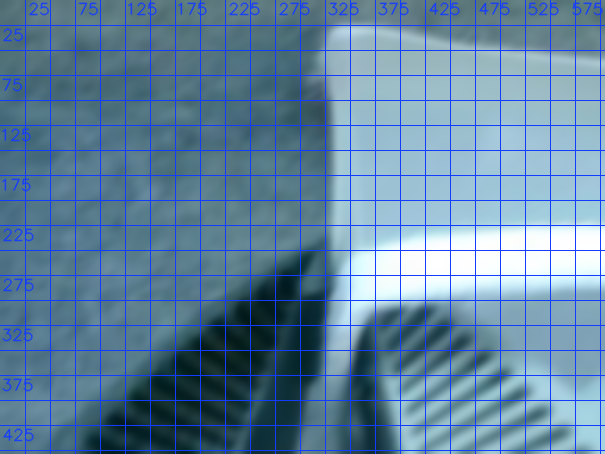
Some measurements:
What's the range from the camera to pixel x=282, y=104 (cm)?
30.8 cm.

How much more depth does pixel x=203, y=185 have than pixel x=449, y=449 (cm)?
20.8 cm.

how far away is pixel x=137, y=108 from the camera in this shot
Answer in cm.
31.1 cm.

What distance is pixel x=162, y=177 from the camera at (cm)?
30.3 cm.

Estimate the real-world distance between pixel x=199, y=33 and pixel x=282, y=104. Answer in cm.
4.2 cm.

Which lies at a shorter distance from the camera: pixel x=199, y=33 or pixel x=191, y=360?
Pixel x=191, y=360.

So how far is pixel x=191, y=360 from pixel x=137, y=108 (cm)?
21.5 cm.

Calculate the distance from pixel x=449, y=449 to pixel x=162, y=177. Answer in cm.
22.3 cm.

